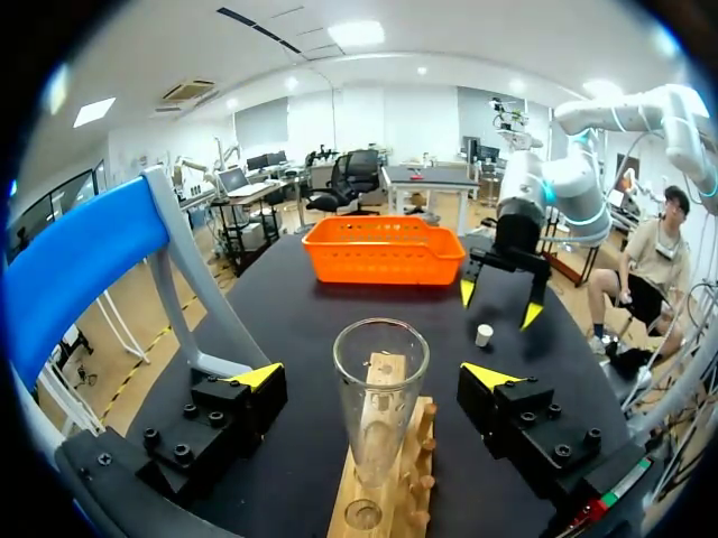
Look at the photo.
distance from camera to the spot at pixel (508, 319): 34.1 cm.
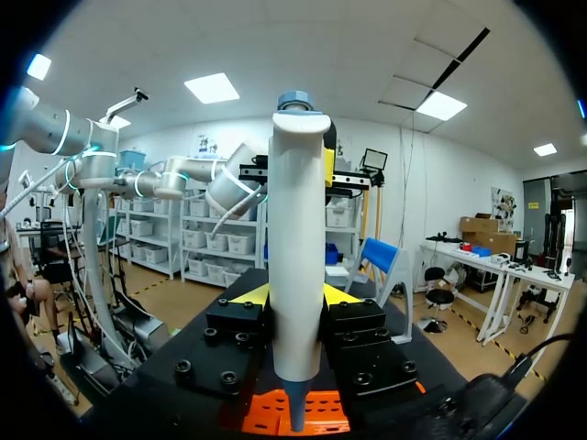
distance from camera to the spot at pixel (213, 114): 266.7 cm.
